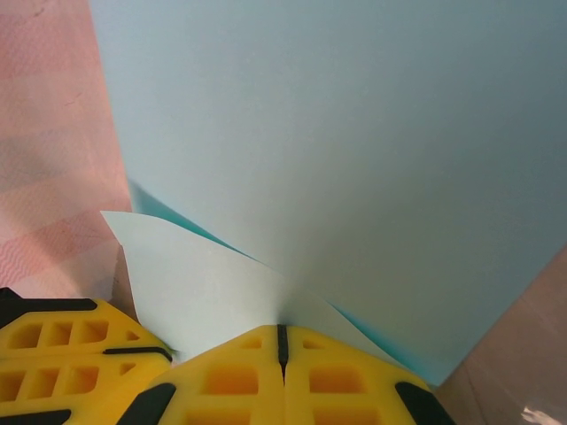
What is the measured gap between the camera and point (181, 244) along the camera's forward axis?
0.107 meters

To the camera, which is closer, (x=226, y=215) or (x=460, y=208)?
(x=460, y=208)

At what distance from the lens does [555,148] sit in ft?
0.139

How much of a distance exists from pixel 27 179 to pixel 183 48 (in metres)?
0.159

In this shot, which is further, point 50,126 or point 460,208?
point 50,126

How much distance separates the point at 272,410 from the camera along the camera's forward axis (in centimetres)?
5.5

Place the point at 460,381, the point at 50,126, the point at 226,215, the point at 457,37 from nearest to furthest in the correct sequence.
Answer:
1. the point at 457,37
2. the point at 460,381
3. the point at 226,215
4. the point at 50,126

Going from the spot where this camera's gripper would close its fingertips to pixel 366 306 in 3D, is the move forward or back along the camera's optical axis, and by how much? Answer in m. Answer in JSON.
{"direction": "back", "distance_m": 0.021}

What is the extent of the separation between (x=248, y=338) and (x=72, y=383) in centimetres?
8.9

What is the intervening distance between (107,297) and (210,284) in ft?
0.333

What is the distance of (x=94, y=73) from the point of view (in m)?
0.101

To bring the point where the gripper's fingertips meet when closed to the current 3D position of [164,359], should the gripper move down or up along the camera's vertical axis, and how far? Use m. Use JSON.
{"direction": "down", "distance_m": 0.024}

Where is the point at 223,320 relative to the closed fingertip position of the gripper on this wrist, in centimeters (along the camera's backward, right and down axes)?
(-1.7, -1.9, -0.1)

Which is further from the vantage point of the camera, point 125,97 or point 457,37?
point 125,97

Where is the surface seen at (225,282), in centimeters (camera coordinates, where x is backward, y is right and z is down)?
(-10.0, -1.5, 2.0)

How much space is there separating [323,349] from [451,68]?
0.059 m

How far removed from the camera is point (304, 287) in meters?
0.081

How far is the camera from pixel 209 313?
114 millimetres

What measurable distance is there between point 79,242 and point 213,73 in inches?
5.45

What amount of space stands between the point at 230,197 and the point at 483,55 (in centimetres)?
5.8

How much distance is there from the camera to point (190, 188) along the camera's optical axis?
0.094 m

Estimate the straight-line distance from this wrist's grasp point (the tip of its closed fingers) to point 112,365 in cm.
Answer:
8.0

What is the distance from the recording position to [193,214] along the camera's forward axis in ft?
0.321

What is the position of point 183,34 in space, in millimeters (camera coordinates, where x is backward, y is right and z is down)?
(-73, -20, -38)

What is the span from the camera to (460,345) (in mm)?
62

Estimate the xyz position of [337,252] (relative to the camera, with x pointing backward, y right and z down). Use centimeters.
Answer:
(-7.1, 1.2, 0.8)

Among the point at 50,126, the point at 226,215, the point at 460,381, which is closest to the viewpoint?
the point at 460,381
